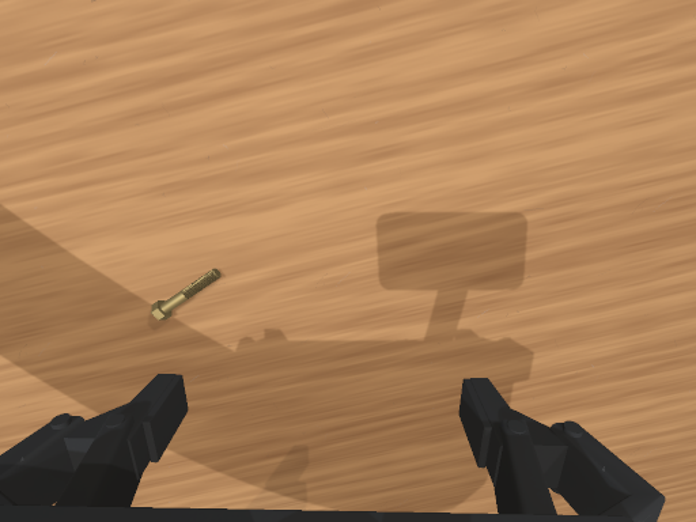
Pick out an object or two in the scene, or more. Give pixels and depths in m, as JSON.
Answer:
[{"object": "bolt", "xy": [182, 295], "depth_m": 0.195}]

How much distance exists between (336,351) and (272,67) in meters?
0.151

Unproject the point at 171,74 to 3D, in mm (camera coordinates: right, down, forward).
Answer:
(-79, -84, 168)

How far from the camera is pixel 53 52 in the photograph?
16.4 centimetres

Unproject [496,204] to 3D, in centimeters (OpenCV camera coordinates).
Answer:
(7.7, -2.9, 19.4)

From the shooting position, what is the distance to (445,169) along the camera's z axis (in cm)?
18.7

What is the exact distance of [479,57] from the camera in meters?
0.171

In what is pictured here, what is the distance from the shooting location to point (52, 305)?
20.2cm

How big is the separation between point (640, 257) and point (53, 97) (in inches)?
12.02

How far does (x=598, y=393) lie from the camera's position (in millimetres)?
236

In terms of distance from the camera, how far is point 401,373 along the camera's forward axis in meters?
0.225

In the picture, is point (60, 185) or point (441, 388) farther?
point (441, 388)

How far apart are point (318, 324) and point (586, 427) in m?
0.189

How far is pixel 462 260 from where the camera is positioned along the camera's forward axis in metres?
0.203

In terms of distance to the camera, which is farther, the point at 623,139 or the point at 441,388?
the point at 441,388

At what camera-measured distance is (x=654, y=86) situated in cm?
17.8

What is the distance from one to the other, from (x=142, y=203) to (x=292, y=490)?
0.671 feet

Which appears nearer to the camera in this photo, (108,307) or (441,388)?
(108,307)
